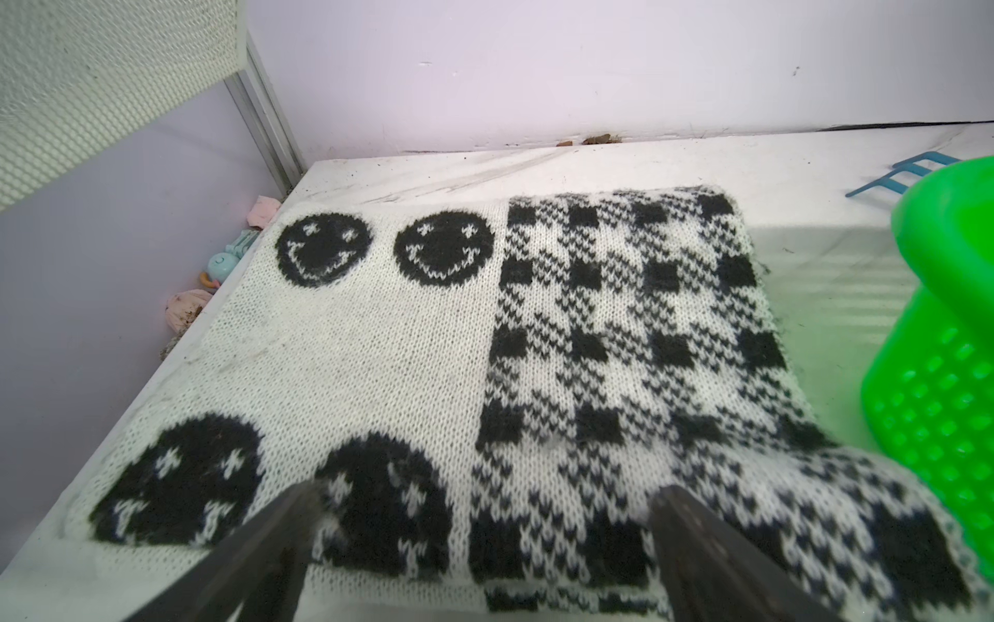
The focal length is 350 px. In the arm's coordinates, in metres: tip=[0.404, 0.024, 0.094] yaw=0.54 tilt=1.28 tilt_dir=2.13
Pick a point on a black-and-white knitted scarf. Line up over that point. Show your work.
Black-and-white knitted scarf: pixel (592, 323)
Going straight down, the gripper lands at: (499, 534)
Gap right in the image ~ 0.048 m
Gap up in the image ~ 0.086 m
Image right, in the arm's axes = (cos(yaw), sin(yaw)) = (cos(0.54), sin(0.54)) = (0.858, 0.514)
Image up, in the arm's axes = (-sin(yaw), cos(yaw)) = (-0.514, 0.858)
Move = gap right * image right + gap up * image up = 0.048 * (0.858, 0.514) + 0.086 * (-0.514, 0.858) = (-0.003, 0.098) m
Goal = tip + move = (0.404, 0.024) + (-0.003, 0.098) = (0.401, 0.122) m
Length of the move = sqrt((-0.003)**2 + 0.098**2) = 0.098 m
Lined up to begin with (within 0.02 m)? 0.098 >= 0.02, so no
